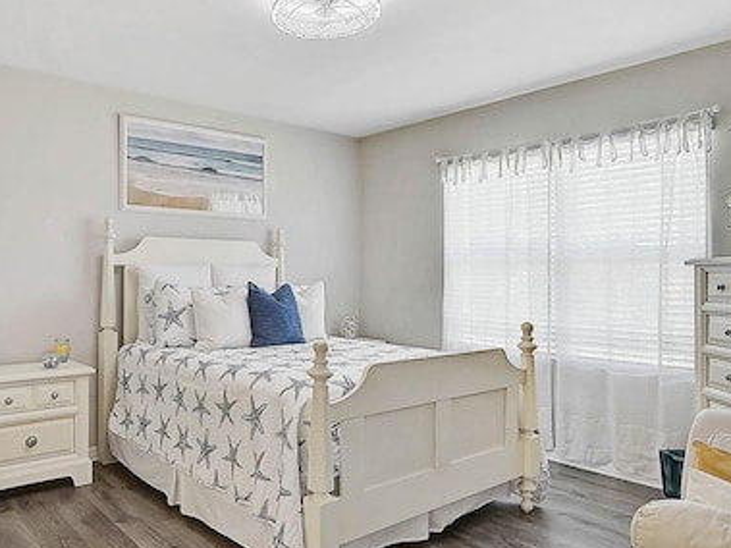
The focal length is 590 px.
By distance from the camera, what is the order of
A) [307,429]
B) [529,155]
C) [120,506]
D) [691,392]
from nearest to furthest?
[307,429], [120,506], [691,392], [529,155]

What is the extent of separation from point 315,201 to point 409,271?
3.16ft

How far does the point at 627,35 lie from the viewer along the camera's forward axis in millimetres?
3273

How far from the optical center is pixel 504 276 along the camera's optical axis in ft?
14.1

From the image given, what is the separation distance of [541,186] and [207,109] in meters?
2.35

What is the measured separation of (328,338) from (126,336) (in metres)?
1.40

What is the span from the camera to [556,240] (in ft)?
13.3

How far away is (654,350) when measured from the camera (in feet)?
11.9

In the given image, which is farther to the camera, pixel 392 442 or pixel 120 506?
pixel 120 506

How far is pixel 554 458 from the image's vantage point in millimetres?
3995

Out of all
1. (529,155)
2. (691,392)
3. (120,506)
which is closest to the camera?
(120,506)

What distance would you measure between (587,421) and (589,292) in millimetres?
790

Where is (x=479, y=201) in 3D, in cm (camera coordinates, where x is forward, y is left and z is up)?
(443, -78, 52)

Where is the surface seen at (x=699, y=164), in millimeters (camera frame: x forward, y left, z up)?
(3502, -1749, 581)

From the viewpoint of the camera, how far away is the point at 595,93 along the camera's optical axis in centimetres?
388

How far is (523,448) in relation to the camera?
312 cm

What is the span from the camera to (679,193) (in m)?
3.57

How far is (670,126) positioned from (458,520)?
241 cm

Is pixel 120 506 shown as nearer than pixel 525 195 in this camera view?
Yes

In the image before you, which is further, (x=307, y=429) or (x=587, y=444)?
(x=587, y=444)

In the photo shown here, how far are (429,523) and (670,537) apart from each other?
141 cm

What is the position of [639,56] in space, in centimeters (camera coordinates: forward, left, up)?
(359, -149, 120)

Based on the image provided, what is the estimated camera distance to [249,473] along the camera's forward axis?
7.79ft
